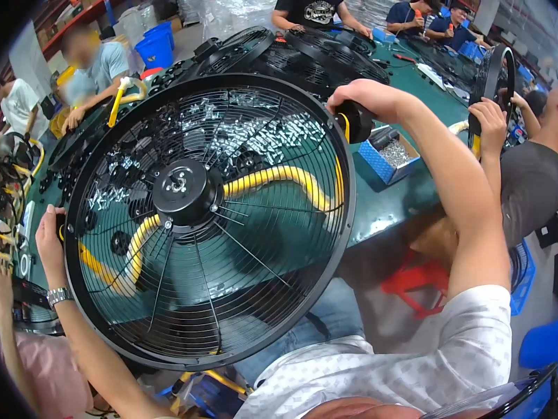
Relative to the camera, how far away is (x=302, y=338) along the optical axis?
1.639 ft

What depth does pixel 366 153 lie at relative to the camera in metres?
0.51

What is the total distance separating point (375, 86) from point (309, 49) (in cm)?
47.0

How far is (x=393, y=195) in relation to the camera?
0.49 metres

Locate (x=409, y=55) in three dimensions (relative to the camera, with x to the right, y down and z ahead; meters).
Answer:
(0.858, -1.069, 0.969)

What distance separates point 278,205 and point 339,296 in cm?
30.9

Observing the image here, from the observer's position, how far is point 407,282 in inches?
42.26

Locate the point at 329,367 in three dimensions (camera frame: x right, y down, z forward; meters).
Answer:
(0.082, 0.271, 0.287)

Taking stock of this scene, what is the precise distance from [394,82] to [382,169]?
0.68 m

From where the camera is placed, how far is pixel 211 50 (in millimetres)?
564

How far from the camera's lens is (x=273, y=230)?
482 millimetres

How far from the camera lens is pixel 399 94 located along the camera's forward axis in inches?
8.53

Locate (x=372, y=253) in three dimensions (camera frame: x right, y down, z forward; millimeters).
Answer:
(585, 275, 1239)

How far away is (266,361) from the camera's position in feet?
1.51

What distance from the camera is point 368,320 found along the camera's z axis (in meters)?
1.06
